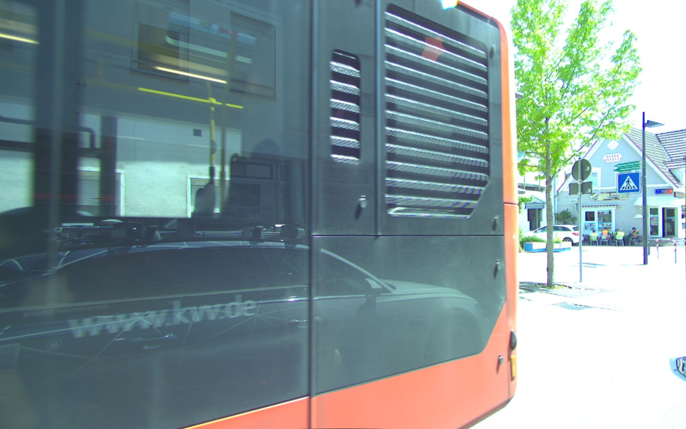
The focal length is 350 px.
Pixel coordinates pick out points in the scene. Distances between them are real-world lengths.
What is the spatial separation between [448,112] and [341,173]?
2.94 feet

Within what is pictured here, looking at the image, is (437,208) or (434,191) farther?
(437,208)

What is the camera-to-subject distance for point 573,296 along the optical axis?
24.4 ft

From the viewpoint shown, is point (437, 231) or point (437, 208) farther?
point (437, 208)

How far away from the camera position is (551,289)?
8258mm

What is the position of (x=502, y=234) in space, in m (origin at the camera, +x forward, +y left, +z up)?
(2.24, -1.00, -0.11)

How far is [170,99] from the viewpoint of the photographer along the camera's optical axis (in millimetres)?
1270

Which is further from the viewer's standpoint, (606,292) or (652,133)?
(652,133)

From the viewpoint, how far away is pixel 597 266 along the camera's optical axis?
1186cm

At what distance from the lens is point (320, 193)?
1.89 meters

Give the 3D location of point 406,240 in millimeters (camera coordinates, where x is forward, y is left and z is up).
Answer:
(1792, -312, -115)

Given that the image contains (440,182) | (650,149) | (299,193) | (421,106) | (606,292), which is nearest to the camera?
(421,106)

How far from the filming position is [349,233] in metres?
1.64

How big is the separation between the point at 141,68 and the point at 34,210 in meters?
1.98

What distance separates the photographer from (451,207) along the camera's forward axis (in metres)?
2.07

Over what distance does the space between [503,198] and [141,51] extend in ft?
7.07

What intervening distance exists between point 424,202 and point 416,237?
0.60 feet

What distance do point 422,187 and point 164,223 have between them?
1.22 metres

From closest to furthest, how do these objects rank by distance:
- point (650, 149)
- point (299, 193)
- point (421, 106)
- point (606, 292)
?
point (421, 106) → point (299, 193) → point (606, 292) → point (650, 149)

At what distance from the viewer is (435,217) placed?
6.37ft

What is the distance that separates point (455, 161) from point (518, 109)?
648mm

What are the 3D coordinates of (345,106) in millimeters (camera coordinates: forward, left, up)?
(1855, 2, 561)

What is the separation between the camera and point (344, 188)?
5.34 feet
